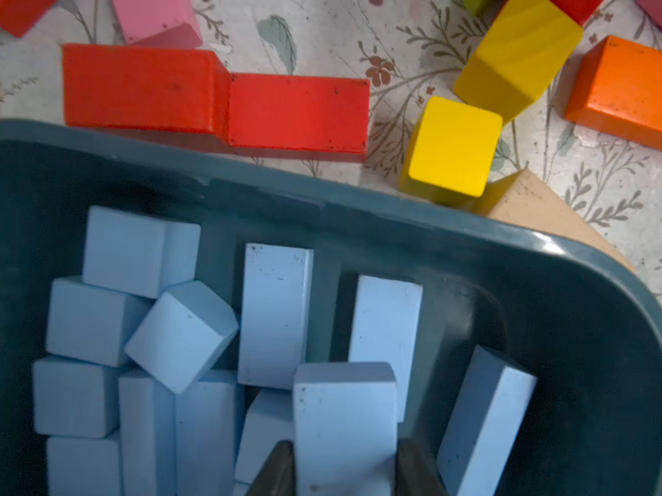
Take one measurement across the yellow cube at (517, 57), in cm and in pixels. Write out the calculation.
Physical span ≈ 2.9 cm
Endpoints: (485, 35), (551, 81)
Apparent span = sqrt((551 - 485)^2 + (81 - 35)^2) = 80 px
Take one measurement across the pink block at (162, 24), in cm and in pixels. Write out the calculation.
Physical span ≈ 3.1 cm
Endpoints: (120, 24), (197, 24)
Apparent span = 197 - 120 = 77 px
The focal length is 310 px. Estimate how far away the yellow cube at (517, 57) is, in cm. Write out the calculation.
Distance from the camera = focal length * physical span / apparent span = 310 * 2.9 / 80 = 11.2 cm
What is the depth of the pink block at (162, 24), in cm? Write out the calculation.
Distance from the camera = focal length * physical span / apparent span = 310 * 3.1 / 77 = 12.5 cm
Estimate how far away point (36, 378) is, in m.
0.12
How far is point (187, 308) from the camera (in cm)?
12.3
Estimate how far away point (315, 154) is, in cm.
13.3
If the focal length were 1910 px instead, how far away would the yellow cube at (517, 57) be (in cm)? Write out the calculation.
Distance from the camera = focal length * physical span / apparent span = 1910 * 2.9 / 80 = 69.2 cm
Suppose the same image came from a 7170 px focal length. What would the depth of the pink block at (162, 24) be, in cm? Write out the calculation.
Distance from the camera = focal length * physical span / apparent span = 7170 * 3.1 / 77 = 288.7 cm
